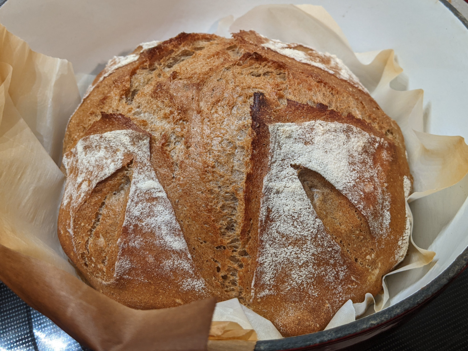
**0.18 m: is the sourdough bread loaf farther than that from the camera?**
Yes.

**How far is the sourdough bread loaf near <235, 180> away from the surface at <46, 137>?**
Approx. 0.16 m.

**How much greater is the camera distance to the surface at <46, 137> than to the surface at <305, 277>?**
Approx. 0.08 m.

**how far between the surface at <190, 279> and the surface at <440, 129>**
Approx. 0.22 m.

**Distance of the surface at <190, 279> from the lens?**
Approx. 0.32 m.

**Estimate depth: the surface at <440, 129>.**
Approx. 0.39 m.

